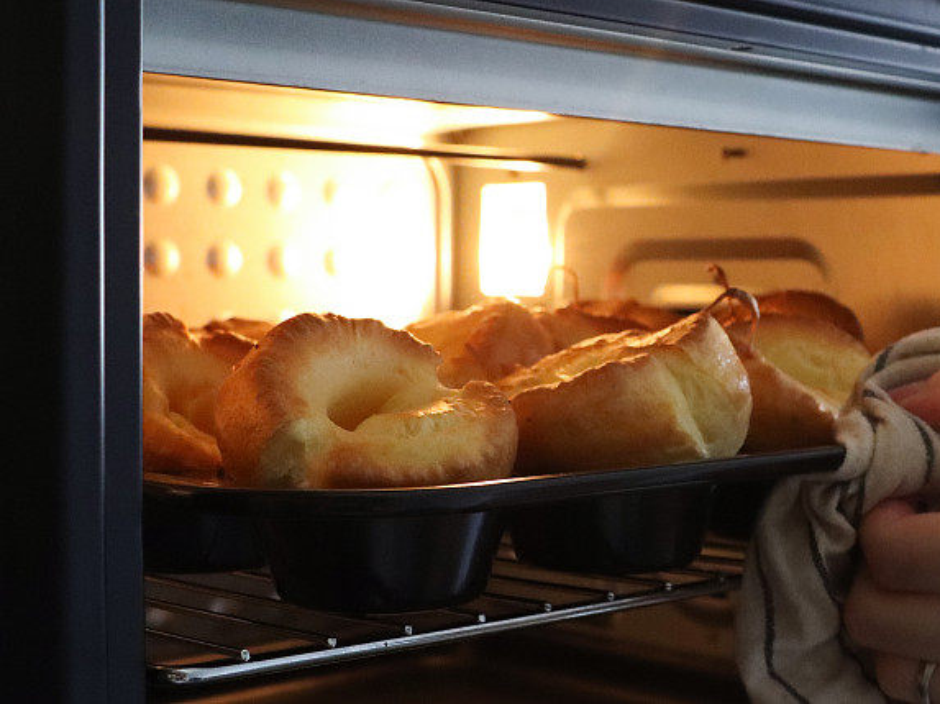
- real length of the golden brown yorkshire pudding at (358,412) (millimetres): 89
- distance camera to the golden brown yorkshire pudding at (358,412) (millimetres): 695
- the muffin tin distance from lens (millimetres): 664
